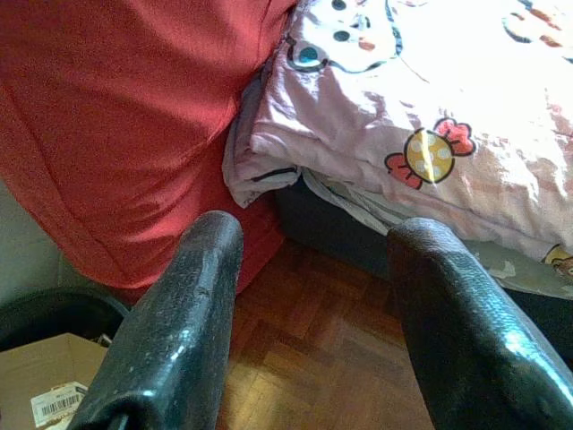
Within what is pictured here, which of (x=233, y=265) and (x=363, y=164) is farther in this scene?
(x=363, y=164)

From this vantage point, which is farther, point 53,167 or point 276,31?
point 276,31

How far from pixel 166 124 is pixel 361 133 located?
243 millimetres

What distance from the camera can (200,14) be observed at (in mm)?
293

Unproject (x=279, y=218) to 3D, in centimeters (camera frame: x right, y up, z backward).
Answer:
(-1.0, -0.9, -77.3)

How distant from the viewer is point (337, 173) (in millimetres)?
504

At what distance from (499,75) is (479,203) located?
17.6 centimetres

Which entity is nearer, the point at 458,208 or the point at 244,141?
the point at 458,208

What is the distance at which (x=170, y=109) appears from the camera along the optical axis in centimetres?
33.4

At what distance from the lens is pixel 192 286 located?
0.065m

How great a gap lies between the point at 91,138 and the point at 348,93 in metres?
0.307

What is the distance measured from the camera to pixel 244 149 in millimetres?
542

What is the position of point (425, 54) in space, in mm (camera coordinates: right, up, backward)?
(193, 218, -490)

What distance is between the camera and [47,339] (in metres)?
0.544

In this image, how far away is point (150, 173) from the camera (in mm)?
383

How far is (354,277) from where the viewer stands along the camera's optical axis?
817mm

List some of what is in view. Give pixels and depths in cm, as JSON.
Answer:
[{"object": "cardboard box", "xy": [45, 386], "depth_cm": 55.2}]

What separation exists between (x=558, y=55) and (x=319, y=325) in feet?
2.012
